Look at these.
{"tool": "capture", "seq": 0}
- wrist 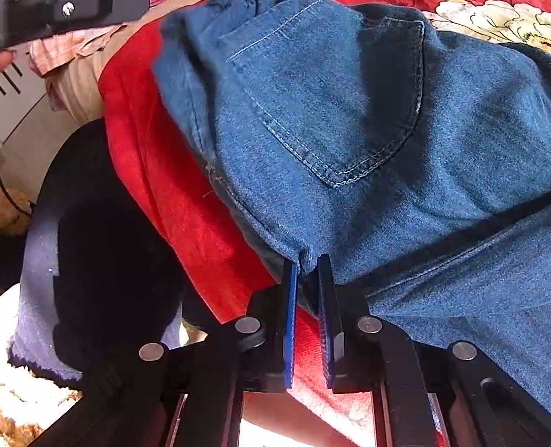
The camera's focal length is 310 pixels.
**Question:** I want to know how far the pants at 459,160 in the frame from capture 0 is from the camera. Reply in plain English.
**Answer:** It's 10.1 cm away.

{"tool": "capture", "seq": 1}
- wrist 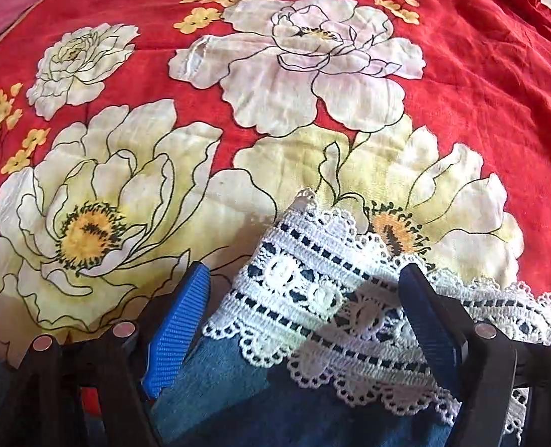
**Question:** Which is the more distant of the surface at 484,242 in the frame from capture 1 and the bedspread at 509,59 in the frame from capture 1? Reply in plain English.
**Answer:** It would be the bedspread at 509,59 in the frame from capture 1.

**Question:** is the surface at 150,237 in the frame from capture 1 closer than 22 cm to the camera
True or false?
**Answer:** True

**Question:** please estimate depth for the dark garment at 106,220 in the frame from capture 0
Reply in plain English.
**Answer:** Estimated at 24.1 cm.

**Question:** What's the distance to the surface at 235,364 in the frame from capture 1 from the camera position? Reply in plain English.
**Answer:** The camera is 10.4 cm from the surface at 235,364 in the frame from capture 1.

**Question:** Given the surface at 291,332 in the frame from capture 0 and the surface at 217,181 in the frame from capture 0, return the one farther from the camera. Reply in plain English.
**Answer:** Looks like the surface at 217,181 in the frame from capture 0.

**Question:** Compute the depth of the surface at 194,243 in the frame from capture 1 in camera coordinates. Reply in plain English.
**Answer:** About 13.5 cm from the camera.

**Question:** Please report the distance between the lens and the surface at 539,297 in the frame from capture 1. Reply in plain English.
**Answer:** Roughly 10.9 cm from the viewpoint.

